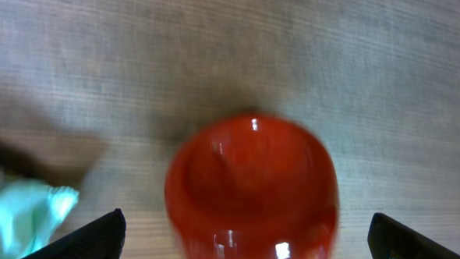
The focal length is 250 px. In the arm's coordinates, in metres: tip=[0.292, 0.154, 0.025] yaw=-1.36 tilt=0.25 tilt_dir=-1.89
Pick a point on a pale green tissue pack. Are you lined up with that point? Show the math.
Pale green tissue pack: at (37, 204)
Going straight down, the gripper lands at: (241, 202)
Offset right in the picture ≈ -0.074 m
Offset up in the picture ≈ 0.010 m
Picture right, in the arm's axes = (cos(yaw), sin(yaw)) = (cos(-1.36), sin(-1.36)) = (0.209, -0.978)
Picture up, in the arm's axes = (-sin(yaw), cos(yaw)) = (0.978, 0.209)
Move = offset right · picture right + offset up · picture up = -0.074 · (0.209, -0.978) + 0.010 · (0.978, 0.209) = (-0.006, 0.074) m
New position = tip + move = (0.292, 0.154) + (-0.006, 0.074) = (0.286, 0.228) m
Length of the move = √((-0.006)² + 0.074²) = 0.074 m
Lined up (within 0.02 m)? 0.074 ≥ 0.02, so no
